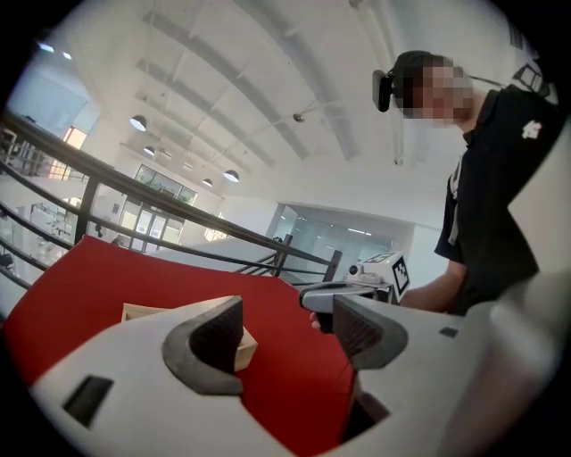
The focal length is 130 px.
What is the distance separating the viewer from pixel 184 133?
395.8 centimetres

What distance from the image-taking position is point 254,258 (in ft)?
8.275

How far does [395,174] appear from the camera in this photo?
7.384 feet

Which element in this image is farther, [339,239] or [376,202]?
[339,239]

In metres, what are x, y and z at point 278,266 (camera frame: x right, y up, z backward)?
(-0.083, -0.380, -1.300)

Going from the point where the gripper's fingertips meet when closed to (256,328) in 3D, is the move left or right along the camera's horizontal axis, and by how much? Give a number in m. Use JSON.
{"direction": "left", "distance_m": 0.108}

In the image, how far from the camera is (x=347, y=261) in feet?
13.428

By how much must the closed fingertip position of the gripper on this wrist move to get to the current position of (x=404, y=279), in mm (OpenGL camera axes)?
(201, -39, -76)

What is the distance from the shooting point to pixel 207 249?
80.03 inches

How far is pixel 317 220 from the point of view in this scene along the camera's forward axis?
5.176 metres

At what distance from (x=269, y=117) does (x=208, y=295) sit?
380.1cm

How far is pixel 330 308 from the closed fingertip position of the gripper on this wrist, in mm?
80

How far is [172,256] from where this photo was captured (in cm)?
137.7

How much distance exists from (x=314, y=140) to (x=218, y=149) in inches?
147.17

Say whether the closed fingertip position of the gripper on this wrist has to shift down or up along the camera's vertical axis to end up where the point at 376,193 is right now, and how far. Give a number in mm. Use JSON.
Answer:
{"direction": "up", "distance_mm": 787}

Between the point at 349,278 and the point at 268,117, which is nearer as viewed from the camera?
the point at 349,278

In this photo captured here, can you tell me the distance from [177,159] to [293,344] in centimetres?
770.1

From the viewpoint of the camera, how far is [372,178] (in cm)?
257.7

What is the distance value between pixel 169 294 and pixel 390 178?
345.9 cm

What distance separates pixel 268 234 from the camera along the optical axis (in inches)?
176.42

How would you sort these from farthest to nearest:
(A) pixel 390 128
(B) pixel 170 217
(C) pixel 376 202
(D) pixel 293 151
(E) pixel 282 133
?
1. (B) pixel 170 217
2. (D) pixel 293 151
3. (E) pixel 282 133
4. (C) pixel 376 202
5. (A) pixel 390 128

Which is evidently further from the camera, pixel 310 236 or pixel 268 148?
pixel 310 236

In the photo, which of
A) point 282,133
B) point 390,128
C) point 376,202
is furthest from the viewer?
point 282,133

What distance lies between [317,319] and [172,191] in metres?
7.823

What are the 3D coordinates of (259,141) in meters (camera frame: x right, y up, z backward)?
(-0.904, 2.801, -3.849)

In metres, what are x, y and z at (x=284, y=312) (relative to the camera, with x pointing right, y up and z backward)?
(-0.014, -0.382, -0.546)

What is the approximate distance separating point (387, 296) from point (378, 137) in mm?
3271
